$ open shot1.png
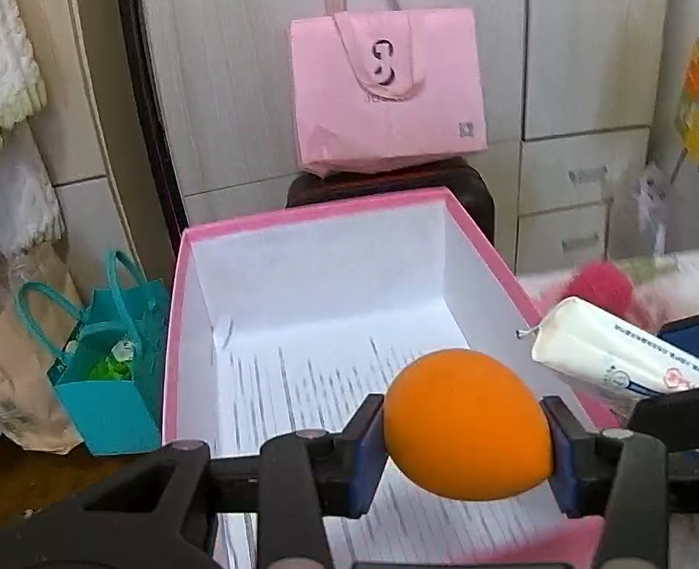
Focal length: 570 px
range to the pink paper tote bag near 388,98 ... 35.8 inches
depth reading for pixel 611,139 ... 46.3 inches
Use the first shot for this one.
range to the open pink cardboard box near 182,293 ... 14.2 inches
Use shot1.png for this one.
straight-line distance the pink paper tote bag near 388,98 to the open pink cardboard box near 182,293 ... 25.7 inches
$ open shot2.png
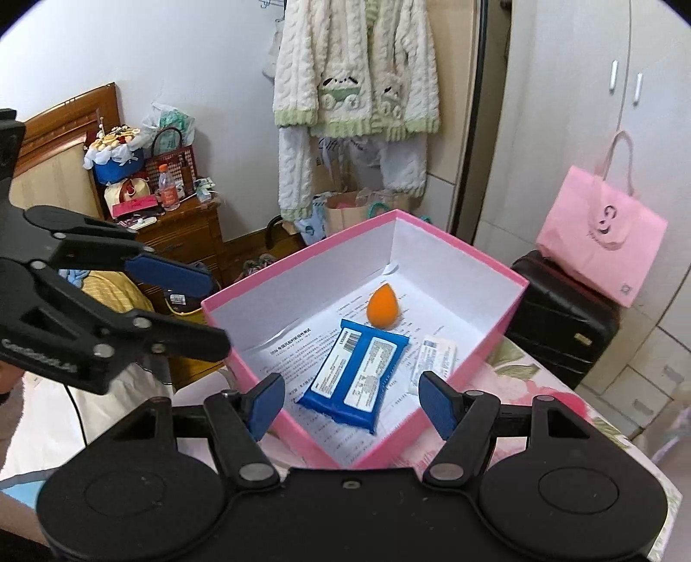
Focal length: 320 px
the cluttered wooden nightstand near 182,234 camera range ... 40.8 inches
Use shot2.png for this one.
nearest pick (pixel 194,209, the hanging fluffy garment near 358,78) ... the hanging fluffy garment near 358,78
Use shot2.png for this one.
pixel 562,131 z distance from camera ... 25.4 inches
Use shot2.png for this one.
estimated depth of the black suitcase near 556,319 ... 28.1 inches
